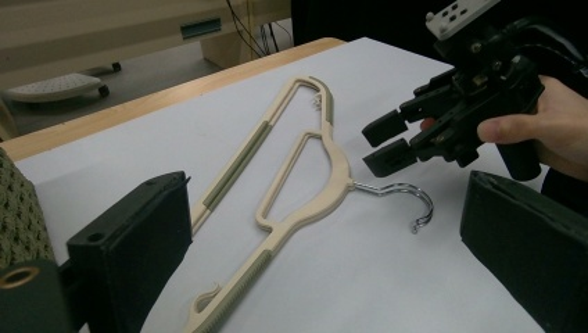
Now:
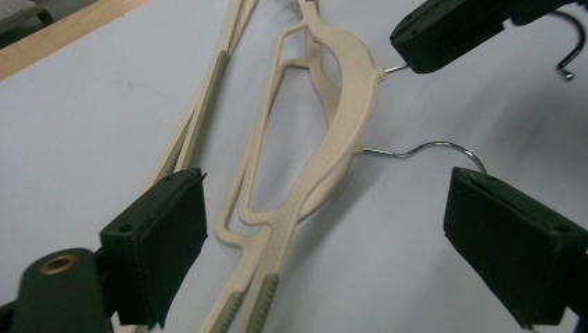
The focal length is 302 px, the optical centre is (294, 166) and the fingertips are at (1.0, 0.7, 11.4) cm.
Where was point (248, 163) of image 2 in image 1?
[271, 192]
